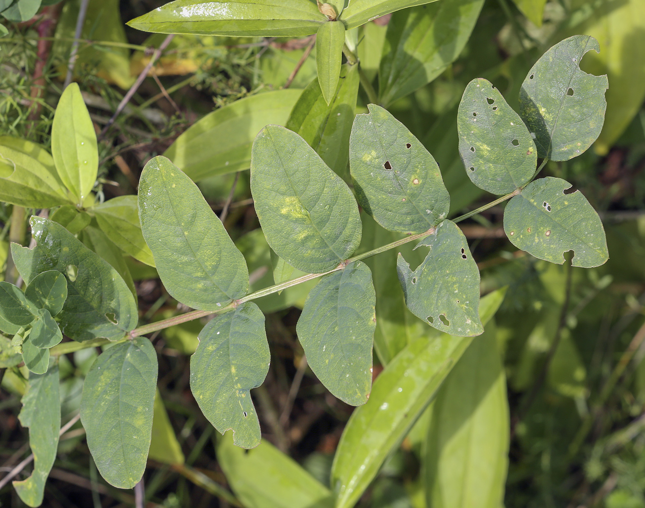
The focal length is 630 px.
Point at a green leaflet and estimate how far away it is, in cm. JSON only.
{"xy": [188, 239], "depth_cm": 15.2}
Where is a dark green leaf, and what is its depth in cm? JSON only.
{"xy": [120, 410], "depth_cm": 15.1}
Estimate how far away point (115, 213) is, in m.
0.177
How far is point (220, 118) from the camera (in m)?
0.200
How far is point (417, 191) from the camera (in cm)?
15.1
